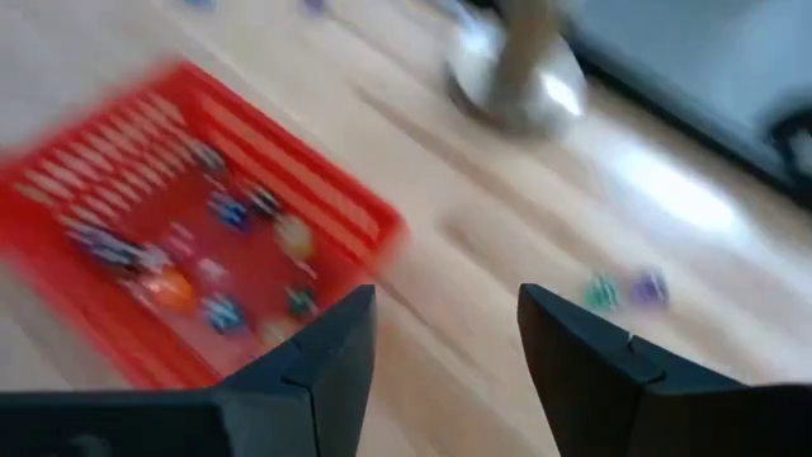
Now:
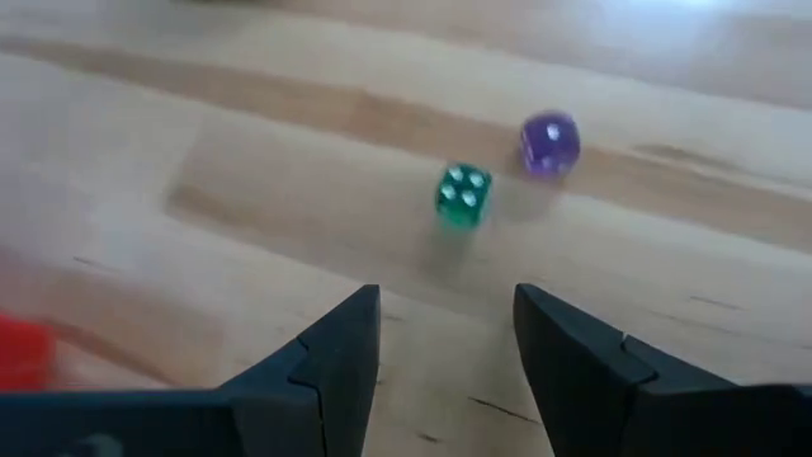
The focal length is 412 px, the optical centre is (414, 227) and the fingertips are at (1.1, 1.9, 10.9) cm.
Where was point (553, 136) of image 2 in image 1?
[654, 281]
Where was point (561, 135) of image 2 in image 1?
[657, 282]
